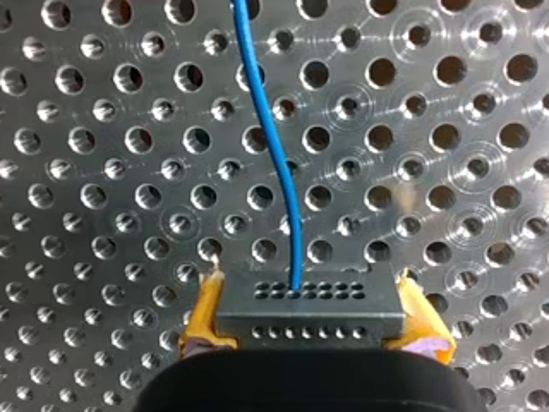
<question>Pick the nearer of the grey connector near (311, 302) and the spot at (433, 45).</question>
<answer>The grey connector near (311, 302).</answer>
<question>Can you see whether the spot at (520, 232) or the spot at (28, 316) is farther from the camera?</question>
<answer>The spot at (28, 316).</answer>
<question>what is distance of the spot at (158, 170) to the camera</question>
<answer>Roughly 18.0 cm.</answer>
<question>Need depth of the spot at (486, 380) from the camera.</question>
<answer>Roughly 18.9 cm.</answer>
<question>What's the distance from my viewpoint to the spot at (464, 93)?</question>
<answer>Roughly 15.5 cm.</answer>
<question>How far is the spot at (129, 138) from me, looking through this camera?</question>
<answer>Roughly 17.8 cm.</answer>
<question>What is the distance between the grey connector near (311, 302) and the spot at (28, 316), measured point to point?</question>
<answer>Roughly 14.2 cm.</answer>
